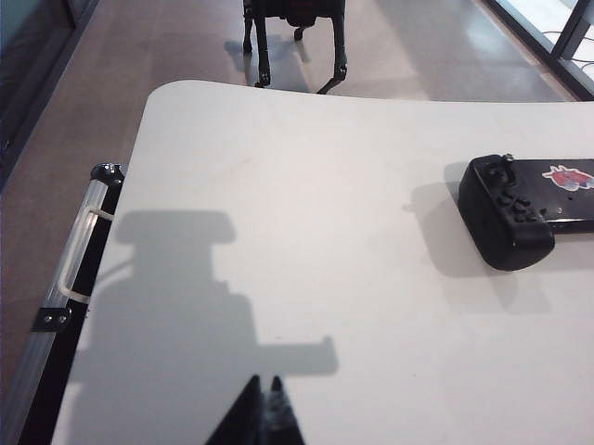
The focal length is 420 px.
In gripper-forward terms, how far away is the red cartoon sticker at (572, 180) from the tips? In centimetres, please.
approximately 29.0 cm
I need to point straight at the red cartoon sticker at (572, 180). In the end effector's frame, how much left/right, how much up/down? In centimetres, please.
right: 24.7 cm; down: 7.1 cm
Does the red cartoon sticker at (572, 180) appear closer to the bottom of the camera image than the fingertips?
no
